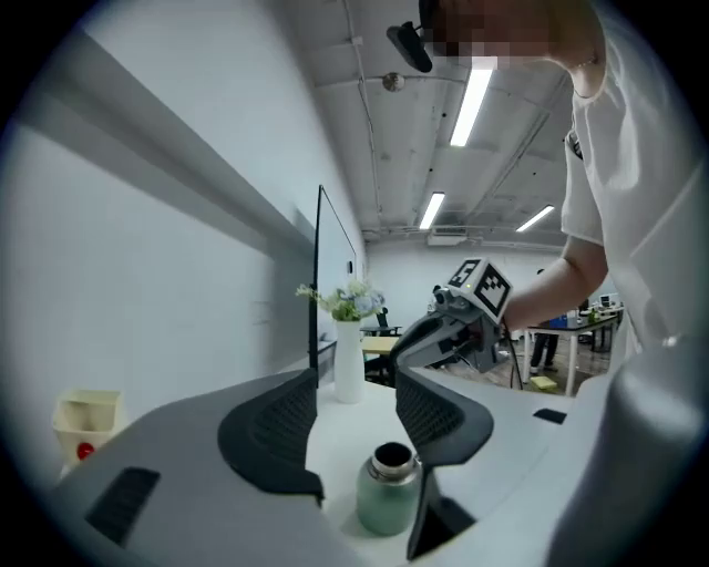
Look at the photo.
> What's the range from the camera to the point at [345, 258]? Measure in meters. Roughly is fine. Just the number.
1.50
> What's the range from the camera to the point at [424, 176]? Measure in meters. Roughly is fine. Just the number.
2.80
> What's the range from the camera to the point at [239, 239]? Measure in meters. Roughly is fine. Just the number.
0.69
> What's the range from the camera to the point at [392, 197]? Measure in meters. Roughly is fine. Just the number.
3.45
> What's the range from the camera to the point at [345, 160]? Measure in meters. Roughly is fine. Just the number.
2.30
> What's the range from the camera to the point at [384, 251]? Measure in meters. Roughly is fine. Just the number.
5.28
